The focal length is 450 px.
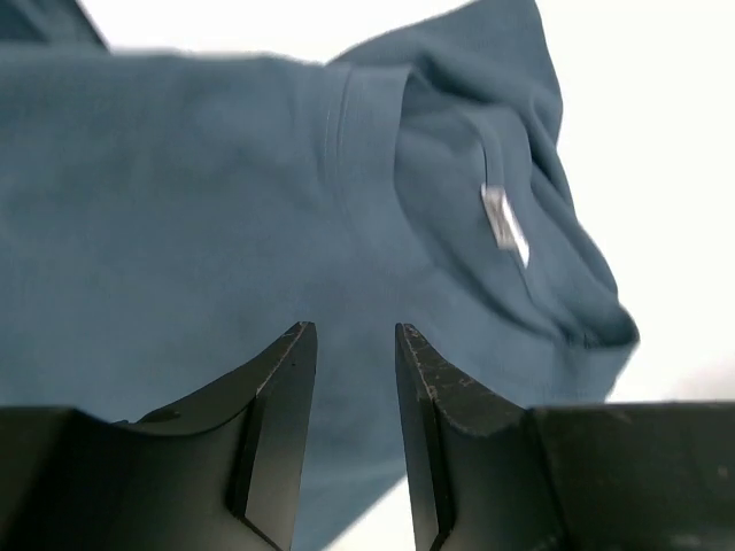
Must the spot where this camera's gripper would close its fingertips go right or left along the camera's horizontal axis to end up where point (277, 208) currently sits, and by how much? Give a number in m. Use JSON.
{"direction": "left", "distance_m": 0.036}

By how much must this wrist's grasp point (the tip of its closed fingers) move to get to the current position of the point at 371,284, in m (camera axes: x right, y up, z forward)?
(0.006, 0.015, 0.065)

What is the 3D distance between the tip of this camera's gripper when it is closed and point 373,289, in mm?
67

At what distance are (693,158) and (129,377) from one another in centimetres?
31.1

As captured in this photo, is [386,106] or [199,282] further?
[199,282]

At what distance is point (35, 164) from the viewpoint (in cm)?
17.3

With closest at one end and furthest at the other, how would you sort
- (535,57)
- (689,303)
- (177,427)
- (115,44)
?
(177,427) → (115,44) → (535,57) → (689,303)

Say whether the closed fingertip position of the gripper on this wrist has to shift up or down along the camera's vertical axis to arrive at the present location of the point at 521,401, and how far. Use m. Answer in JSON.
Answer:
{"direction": "down", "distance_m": 0.046}

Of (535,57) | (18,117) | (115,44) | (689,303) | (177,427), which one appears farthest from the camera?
(689,303)

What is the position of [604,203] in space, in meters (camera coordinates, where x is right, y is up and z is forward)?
(0.128, 0.043, 0.244)

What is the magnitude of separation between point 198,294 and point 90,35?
4.61 inches

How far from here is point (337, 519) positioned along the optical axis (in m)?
0.255

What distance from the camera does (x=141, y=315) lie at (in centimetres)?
20.5

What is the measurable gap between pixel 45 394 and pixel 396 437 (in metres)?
0.172

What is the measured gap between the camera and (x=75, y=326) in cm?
20.4

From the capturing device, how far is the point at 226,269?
206 millimetres

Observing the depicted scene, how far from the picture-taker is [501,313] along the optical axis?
221 mm

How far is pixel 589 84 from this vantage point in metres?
0.227

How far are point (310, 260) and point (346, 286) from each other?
2.1 cm

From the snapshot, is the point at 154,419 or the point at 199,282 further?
the point at 199,282

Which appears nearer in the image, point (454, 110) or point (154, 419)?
point (154, 419)

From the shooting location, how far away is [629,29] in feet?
0.729

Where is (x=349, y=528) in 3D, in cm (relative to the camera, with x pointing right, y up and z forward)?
(-1.3, -15.7, 28.5)

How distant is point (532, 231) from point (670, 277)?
118mm

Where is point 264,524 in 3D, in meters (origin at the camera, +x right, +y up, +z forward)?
(-0.020, -0.046, 0.084)

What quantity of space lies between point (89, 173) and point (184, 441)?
6.68 inches

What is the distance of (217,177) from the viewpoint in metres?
0.186
